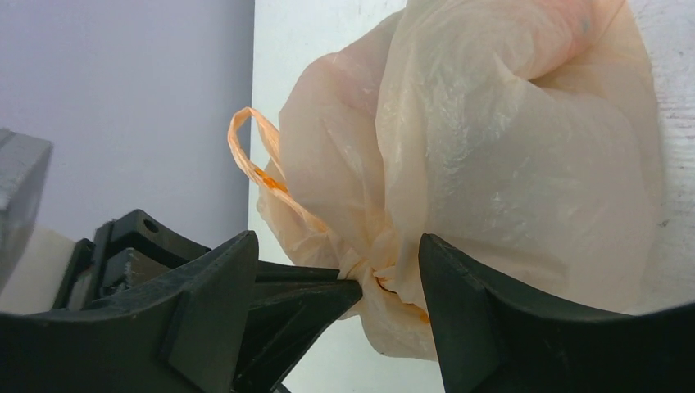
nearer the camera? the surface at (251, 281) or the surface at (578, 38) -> The surface at (251, 281)
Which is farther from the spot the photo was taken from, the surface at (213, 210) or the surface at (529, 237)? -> The surface at (213, 210)
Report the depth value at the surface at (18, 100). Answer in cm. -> Around 40.0 cm
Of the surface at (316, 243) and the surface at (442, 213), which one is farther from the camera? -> The surface at (316, 243)
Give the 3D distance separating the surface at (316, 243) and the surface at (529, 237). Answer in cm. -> Around 12.0 cm
